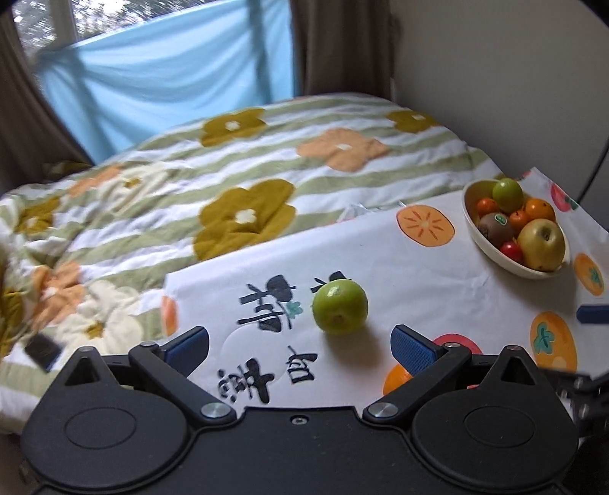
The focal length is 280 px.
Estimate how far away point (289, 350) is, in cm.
26.1
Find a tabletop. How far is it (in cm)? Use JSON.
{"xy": [418, 274], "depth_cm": 30.5}
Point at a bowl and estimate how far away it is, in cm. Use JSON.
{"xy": [495, 253], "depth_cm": 28.1}
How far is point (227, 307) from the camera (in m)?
0.295
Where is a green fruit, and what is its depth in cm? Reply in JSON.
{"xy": [340, 306], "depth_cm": 24.2}
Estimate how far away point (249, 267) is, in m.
0.329
